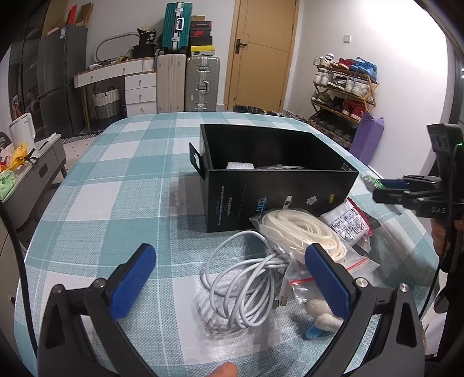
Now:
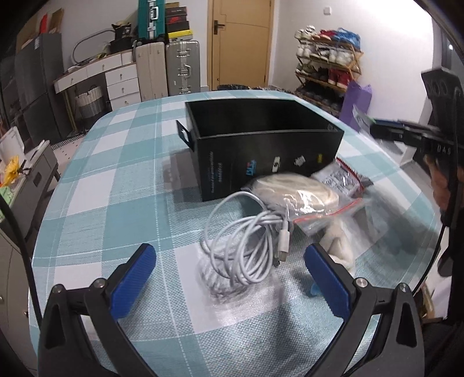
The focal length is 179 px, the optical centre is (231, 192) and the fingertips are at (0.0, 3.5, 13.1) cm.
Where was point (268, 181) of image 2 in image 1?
[278, 219]
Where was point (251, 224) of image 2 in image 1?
[257, 268]
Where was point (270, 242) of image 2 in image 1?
[272, 284]
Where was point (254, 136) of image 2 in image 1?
[268, 173]
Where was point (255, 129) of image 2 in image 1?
[269, 163]
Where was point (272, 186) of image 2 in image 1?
[281, 228]
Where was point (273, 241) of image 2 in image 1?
[276, 284]
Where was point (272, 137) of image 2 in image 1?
[286, 175]
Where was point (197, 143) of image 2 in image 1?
[209, 175]
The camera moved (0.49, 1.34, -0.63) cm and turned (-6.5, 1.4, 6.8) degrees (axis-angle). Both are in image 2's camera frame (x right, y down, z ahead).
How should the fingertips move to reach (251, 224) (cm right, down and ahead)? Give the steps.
In image 1: (257, 268)
Lens distortion: too large to triangulate
Depth ≈ 11.7 cm
Right of the camera = (x - centre x) * depth / focal length = (251 - 231) * 11.7 / 179 = 1.3 cm
Down from the camera = (y - centre y) * depth / focal length = (224 - 192) * 11.7 / 179 = 2.1 cm
From the fingertips = (right, down, depth) - fingertips = (1.3, 2.1, 11.7) - (0.0, 3.5, 13.1) = (1.3, -1.4, -1.4) cm
Is that point where the fingertips would close? maybe
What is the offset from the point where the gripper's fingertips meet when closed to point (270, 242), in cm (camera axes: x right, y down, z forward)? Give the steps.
In image 1: (272, 284)
Lens distortion: too large to triangulate
Depth ≈ 13.4 cm
Right of the camera ≈ 3.1 cm
Down from the camera ≈ 3.9 cm
From the fingertips = (right, down, depth) - fingertips = (3.1, 3.9, 13.4) - (0.0, 3.5, 13.1) = (3.1, 0.4, 0.3) cm
Is that point where the fingertips would close? maybe
